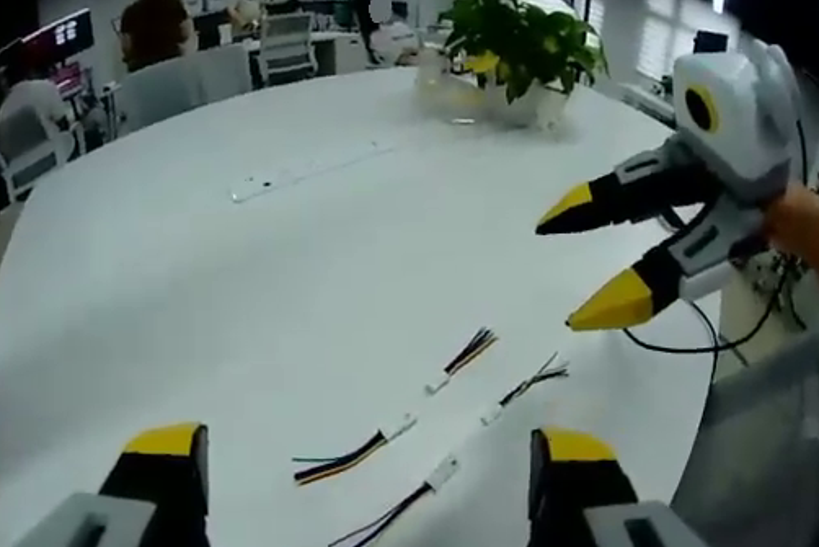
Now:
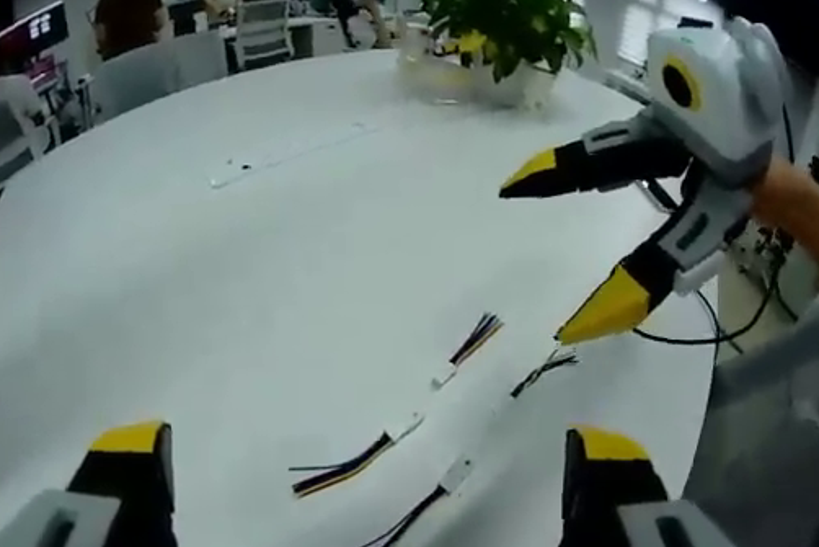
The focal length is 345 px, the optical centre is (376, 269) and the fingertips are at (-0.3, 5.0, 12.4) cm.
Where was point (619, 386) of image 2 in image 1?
[610, 397]
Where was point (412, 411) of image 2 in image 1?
[405, 413]
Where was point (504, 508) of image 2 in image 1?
[489, 506]
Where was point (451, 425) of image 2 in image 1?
[441, 428]
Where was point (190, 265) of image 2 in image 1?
[211, 274]
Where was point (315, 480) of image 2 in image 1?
[314, 471]
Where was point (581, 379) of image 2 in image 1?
[571, 391]
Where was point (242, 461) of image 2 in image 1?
[250, 450]
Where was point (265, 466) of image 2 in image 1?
[271, 454]
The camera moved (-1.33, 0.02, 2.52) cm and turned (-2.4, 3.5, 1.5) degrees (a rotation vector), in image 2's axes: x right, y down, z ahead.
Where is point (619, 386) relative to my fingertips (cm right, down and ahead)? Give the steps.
Match in image 1: (610, 397)
Lens distortion: too large to triangulate
Depth by eye ≈ 22.0 cm
Right of the camera ≈ 20.0 cm
Down from the camera ≈ 9.5 cm
Offset = (right, down, depth) - fingertips = (20.0, 9.5, 22.0) - (-0.3, 5.0, 12.4) = (20.3, 4.5, 9.6) cm
Between the fingers? no
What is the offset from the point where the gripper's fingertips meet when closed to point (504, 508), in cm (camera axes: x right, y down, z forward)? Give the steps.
Match in image 1: (489, 506)
Lens distortion: too large to triangulate
Depth by eye ≈ 16.3 cm
Right of the camera ≈ 7.9 cm
Down from the camera ≈ 14.6 cm
Offset = (right, down, depth) - fingertips = (7.9, 14.6, 16.3) - (-0.3, 5.0, 12.4) = (8.2, 9.6, 3.9) cm
Between the fingers? no
